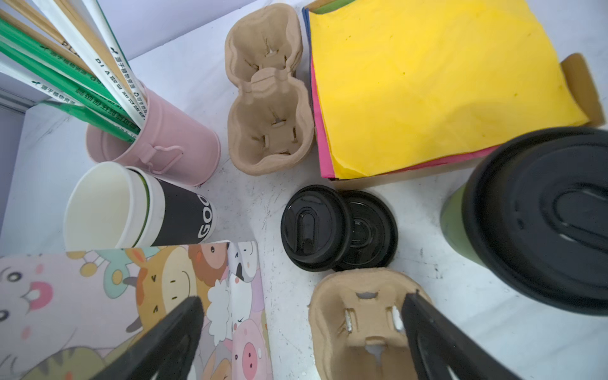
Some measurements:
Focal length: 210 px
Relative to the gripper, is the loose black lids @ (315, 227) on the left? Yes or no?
no
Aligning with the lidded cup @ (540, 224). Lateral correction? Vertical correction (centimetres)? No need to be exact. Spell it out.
right: twelve centimetres; up: three centimetres
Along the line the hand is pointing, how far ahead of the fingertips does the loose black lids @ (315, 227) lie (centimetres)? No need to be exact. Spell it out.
twelve centimetres
